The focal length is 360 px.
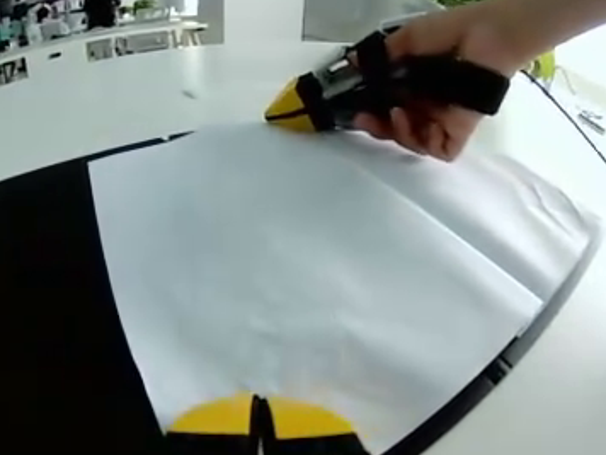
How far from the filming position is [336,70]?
276mm

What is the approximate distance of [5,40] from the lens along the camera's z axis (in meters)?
3.326

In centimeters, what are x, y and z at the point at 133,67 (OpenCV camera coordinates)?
(-35.5, -35.0, 65.6)

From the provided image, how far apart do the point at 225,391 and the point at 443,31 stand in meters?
0.264

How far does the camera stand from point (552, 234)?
21.6 centimetres

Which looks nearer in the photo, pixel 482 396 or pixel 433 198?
pixel 482 396

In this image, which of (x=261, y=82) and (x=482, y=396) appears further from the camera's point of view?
(x=261, y=82)

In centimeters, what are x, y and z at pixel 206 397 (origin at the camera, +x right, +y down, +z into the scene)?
(-3.4, 6.3, 11.8)

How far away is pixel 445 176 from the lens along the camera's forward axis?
10.59 inches

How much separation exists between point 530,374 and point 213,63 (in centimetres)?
72.6

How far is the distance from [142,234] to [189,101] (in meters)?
0.293

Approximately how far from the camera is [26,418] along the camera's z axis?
3.71 inches

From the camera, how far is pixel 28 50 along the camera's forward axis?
165.3 cm

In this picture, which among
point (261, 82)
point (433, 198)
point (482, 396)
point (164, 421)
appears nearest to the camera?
point (164, 421)

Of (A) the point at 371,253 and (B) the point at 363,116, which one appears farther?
(B) the point at 363,116

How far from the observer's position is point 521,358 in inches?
5.67

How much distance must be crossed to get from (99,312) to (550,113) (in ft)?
3.166

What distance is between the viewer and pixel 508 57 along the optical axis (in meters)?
0.204

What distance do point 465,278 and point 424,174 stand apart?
0.373 ft

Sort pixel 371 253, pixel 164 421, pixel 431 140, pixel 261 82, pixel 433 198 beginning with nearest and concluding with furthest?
pixel 164 421 → pixel 371 253 → pixel 433 198 → pixel 431 140 → pixel 261 82

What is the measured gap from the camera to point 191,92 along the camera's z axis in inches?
18.18

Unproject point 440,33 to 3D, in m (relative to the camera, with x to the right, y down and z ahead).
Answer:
(0.105, -0.142, 0.224)

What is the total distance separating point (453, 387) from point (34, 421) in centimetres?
16.8
